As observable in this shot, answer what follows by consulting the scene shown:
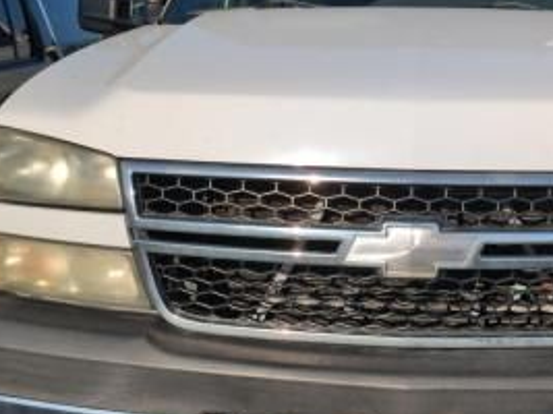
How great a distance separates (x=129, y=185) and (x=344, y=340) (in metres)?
0.58

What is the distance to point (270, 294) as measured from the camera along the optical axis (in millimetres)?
2218

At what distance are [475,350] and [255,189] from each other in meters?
0.59

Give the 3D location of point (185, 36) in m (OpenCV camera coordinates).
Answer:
(-0.26, -0.49, 2.93)

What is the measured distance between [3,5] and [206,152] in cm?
373

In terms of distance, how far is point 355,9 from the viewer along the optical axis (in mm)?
3271

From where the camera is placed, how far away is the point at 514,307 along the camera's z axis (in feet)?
7.01

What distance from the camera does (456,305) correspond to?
6.99 ft

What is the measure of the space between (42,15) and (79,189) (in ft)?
12.6

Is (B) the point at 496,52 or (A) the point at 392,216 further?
(B) the point at 496,52

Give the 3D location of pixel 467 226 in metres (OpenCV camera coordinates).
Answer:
(0.40, 0.04, 2.08)

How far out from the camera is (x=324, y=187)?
2121 millimetres

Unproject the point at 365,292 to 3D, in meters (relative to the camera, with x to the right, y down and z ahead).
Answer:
(0.19, 0.19, 2.16)

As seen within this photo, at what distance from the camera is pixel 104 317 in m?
2.32

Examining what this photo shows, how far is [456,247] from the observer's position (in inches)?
81.2

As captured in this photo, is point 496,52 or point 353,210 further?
point 496,52

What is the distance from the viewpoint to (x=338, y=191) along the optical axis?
212cm

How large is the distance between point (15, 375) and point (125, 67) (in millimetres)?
823

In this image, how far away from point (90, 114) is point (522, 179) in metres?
0.98

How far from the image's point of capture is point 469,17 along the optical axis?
10.0 feet
